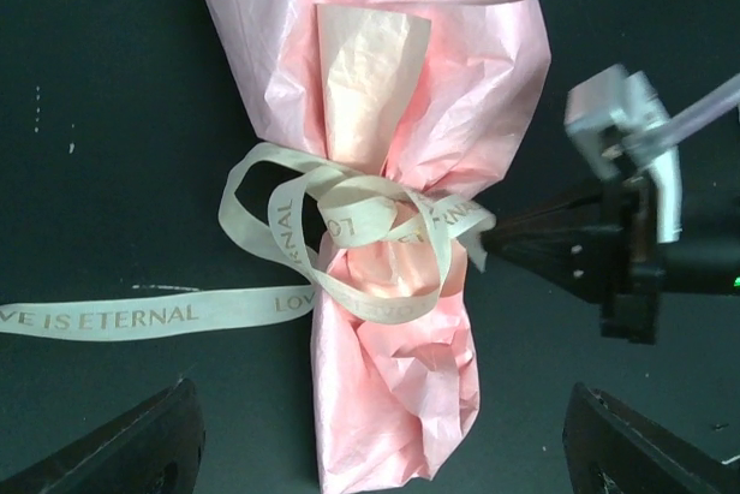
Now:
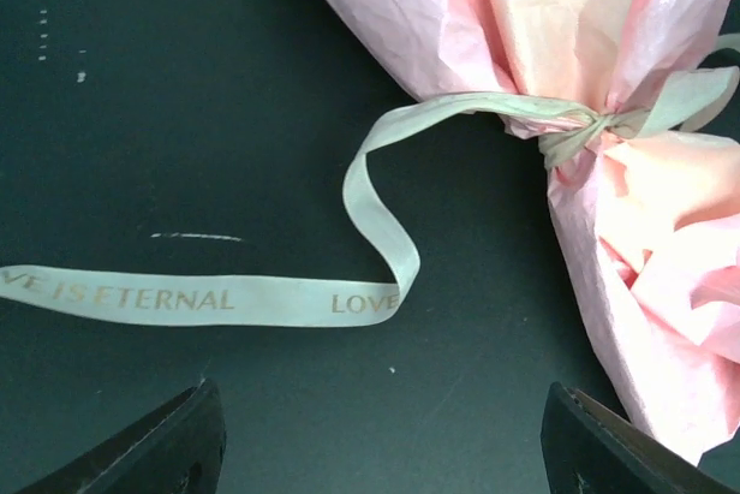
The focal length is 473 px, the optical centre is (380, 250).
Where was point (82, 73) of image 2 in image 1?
[72, 145]
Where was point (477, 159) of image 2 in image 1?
hidden
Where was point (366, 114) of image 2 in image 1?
hidden
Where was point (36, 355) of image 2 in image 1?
[29, 388]
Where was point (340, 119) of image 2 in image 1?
hidden
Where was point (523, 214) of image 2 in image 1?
hidden
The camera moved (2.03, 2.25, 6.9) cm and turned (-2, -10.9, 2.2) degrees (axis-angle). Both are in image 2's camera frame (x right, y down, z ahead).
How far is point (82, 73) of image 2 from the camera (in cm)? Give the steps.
Match in image 1: (72, 145)
Lens distortion: small
Corrected for the turn = (72, 145) rotated by (2, 10.9, -2.2) degrees = (182, 148)
Parallax in x = 182 − 82 = 100 px
Pixels from centre = 182 − 380 = -198 px
Depth = (focal length × move right − pixels from centre × move ahead) / parallax = (473 × 2.03 − (-198) × 6.9) / 100 = (960.19 − (-1366.2)) / 100 = 2326.39 / 100 = 23.3 cm
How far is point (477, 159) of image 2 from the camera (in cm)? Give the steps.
Match in image 1: hidden, so can't triangulate
Depth ≈ 26.8 cm
